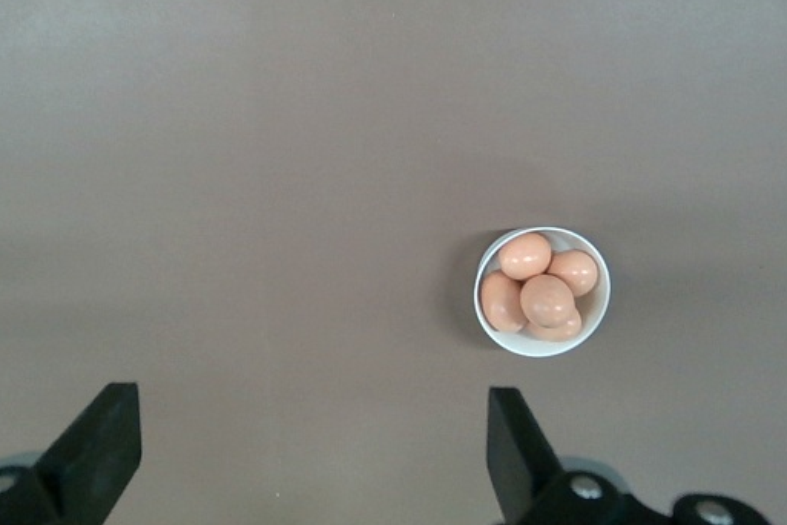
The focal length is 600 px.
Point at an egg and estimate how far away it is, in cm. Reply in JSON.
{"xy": [499, 289], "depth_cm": 51.5}
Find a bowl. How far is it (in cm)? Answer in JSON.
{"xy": [591, 304], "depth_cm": 52.3}
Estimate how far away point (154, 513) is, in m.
0.602
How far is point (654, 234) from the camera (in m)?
0.552
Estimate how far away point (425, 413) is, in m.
0.583
